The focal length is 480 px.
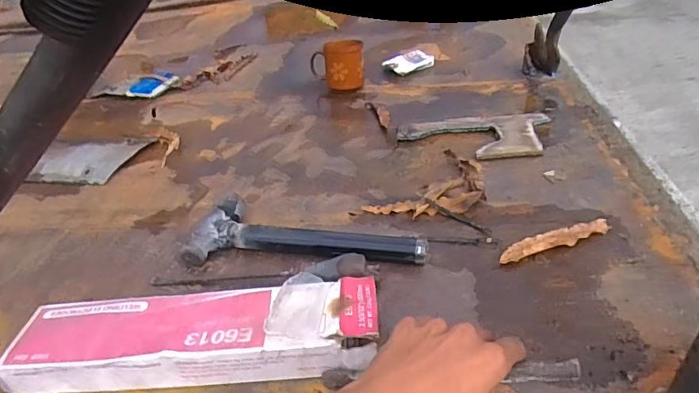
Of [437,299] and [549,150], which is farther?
[549,150]

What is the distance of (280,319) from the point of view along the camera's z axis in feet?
1.37

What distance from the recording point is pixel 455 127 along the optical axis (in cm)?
74.6

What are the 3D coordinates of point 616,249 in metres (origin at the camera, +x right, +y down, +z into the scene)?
(0.280, 0.056, 0.502)

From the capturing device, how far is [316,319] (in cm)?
41.8

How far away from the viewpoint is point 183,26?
4.310ft

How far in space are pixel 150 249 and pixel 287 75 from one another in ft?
1.71

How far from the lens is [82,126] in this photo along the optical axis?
34.09 inches

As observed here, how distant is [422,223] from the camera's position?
0.57 meters

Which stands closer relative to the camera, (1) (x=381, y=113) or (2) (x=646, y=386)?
(2) (x=646, y=386)

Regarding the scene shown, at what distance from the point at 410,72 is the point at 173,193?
507 mm

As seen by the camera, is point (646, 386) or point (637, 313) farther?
point (637, 313)

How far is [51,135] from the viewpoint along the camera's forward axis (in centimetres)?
25.4

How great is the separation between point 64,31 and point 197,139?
0.62 m

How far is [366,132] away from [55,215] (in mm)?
454

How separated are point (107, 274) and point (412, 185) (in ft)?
1.26

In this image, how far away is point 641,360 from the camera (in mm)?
398

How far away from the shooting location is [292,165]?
700mm

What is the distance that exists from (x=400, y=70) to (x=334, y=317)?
24.92 inches

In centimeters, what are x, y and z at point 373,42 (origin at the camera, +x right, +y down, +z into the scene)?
(5.6, -35.5, 110.7)

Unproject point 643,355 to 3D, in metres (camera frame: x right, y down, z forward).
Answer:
(0.246, 0.133, 0.402)

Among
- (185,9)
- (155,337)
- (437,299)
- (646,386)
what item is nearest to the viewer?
(646,386)

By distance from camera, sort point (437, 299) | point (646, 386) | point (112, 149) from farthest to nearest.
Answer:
point (112, 149) → point (437, 299) → point (646, 386)
